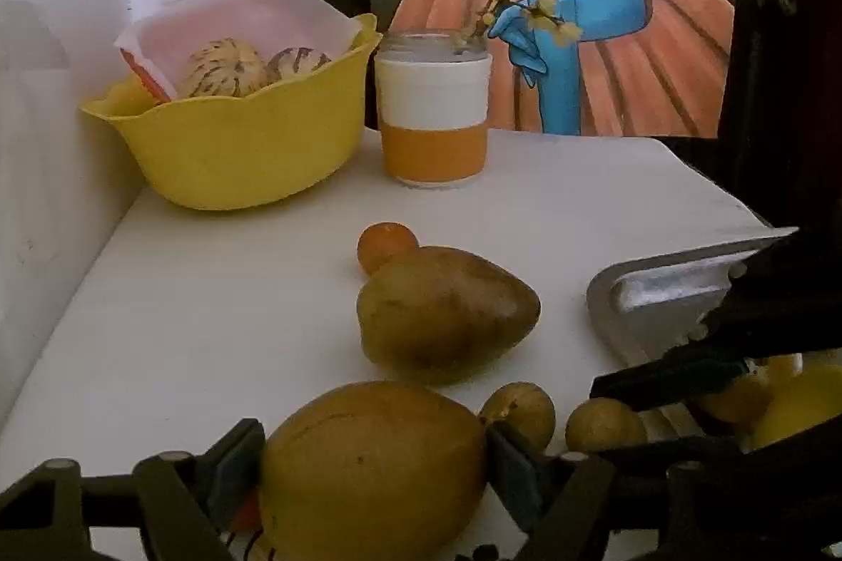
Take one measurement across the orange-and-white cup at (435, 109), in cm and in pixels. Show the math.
True size ≈ 7.7 cm
Endpoints: (378, 109), (487, 109)
Size in the image = 487 - 378 = 109 px
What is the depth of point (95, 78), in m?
0.32
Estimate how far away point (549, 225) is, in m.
0.32
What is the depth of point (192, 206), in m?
0.34
